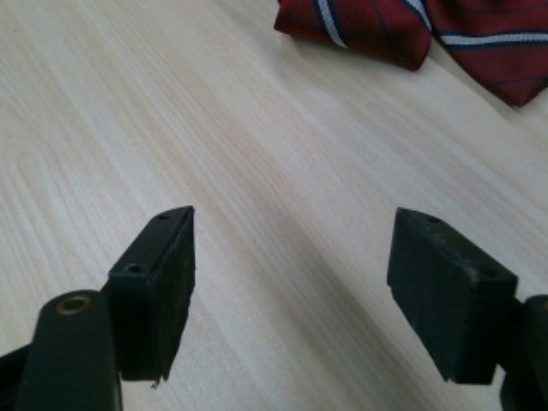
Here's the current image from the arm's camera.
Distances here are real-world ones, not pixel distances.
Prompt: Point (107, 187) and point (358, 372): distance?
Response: approximately 12.9 cm

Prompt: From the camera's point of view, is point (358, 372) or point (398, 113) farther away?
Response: point (398, 113)

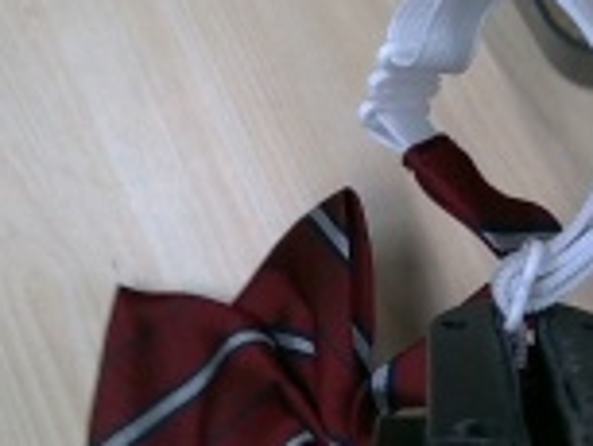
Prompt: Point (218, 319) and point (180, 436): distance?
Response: approximately 3.3 cm

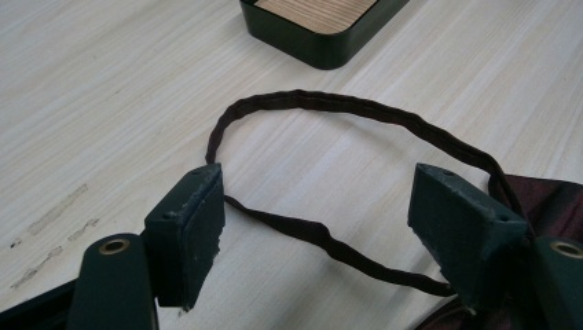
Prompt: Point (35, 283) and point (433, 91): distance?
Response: approximately 26.2 cm

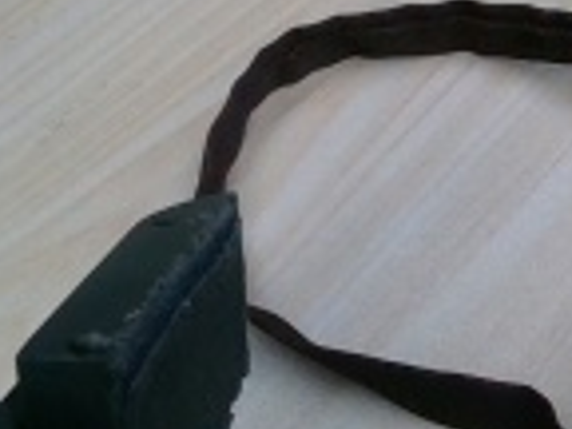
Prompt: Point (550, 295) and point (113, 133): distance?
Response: approximately 10.7 cm

